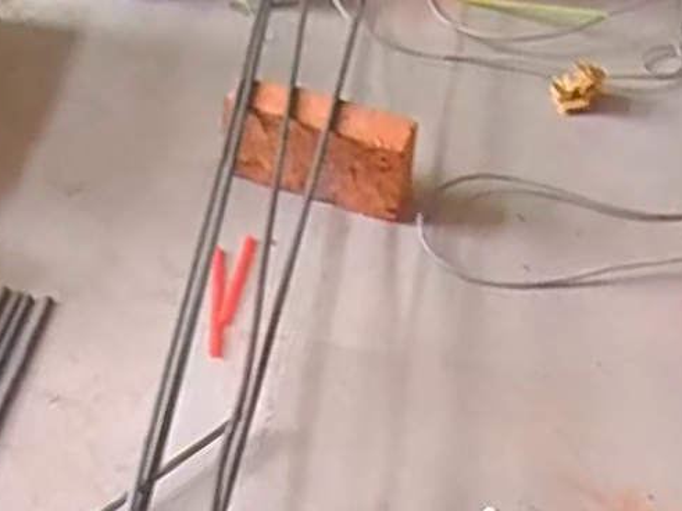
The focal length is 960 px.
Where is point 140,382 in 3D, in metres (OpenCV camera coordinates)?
(-0.169, 0.108, 0.809)

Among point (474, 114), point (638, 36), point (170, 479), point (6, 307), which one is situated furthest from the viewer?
point (638, 36)

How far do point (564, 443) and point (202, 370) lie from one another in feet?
1.028

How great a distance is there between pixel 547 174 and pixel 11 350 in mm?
577

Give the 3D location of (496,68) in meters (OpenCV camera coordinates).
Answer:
(0.176, -0.212, 1.091)

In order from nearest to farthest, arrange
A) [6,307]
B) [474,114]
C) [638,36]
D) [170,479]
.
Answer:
[170,479] < [6,307] < [474,114] < [638,36]

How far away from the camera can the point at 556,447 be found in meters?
0.796

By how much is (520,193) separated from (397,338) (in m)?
0.213

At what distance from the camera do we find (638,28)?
1.201m

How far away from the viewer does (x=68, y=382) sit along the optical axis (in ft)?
2.673

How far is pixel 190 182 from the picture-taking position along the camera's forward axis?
3.179ft

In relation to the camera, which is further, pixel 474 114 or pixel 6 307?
pixel 474 114

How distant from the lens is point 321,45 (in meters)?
1.151

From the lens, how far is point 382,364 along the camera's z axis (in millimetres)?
842

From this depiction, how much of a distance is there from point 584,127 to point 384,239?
0.938 feet

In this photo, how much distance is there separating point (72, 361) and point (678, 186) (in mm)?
652

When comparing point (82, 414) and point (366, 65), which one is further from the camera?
point (366, 65)

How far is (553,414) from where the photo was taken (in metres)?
0.815

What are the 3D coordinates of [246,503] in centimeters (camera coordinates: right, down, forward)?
(-7.4, 19.3, 74.6)

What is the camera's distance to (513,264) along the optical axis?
912mm

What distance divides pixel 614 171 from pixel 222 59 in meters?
0.449

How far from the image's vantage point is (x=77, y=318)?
861 mm

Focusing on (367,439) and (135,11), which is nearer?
(367,439)
